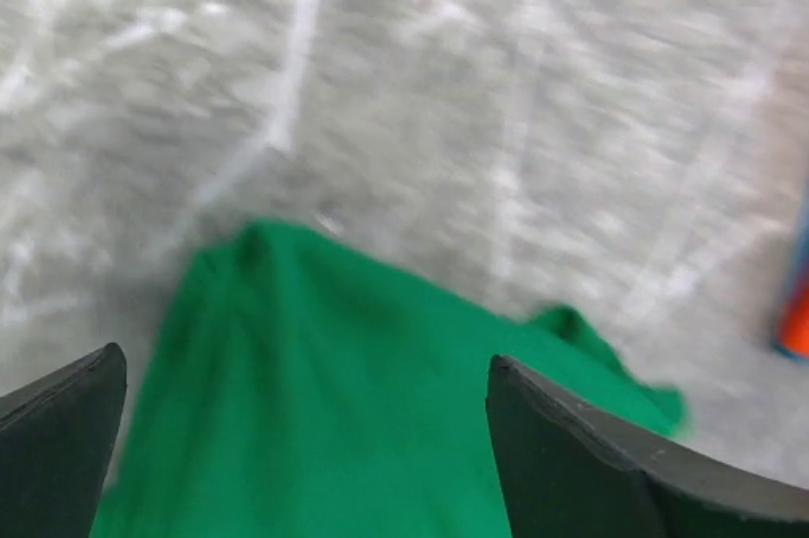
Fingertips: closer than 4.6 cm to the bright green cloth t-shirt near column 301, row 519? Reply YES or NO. NO
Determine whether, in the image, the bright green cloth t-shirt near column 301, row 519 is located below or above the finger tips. below
